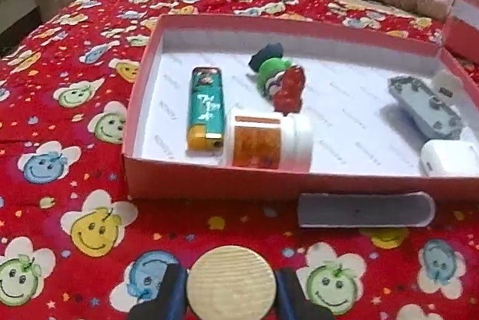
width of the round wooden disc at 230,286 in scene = 0.030 m
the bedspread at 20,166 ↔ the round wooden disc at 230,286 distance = 0.159 m
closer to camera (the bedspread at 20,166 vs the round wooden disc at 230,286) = The round wooden disc
